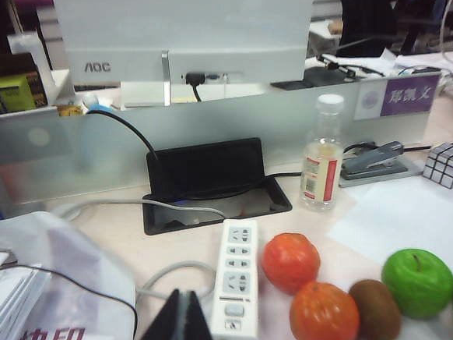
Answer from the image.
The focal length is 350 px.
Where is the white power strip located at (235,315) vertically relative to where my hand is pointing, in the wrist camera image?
down 288 millimeters

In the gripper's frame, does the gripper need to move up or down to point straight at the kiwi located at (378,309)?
down

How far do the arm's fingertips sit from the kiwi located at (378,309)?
381 millimeters

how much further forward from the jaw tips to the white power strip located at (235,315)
209 millimeters

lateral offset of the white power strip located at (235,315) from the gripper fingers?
right 27 millimeters

